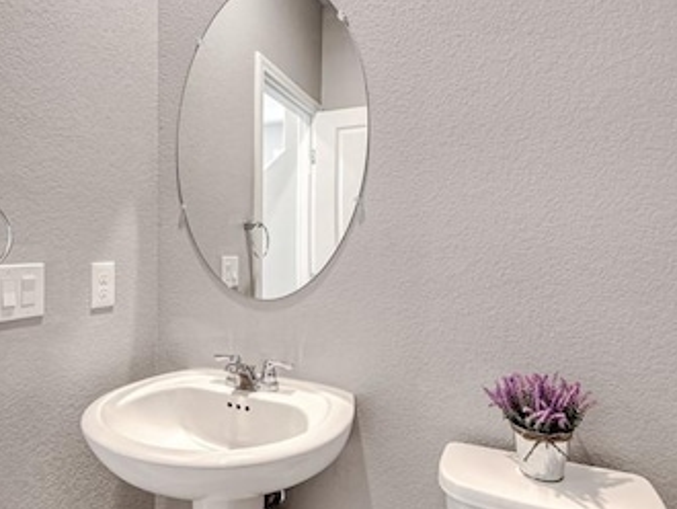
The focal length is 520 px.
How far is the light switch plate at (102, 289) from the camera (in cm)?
139.9
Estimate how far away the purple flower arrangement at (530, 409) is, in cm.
100.0
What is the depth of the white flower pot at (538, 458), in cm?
97.1
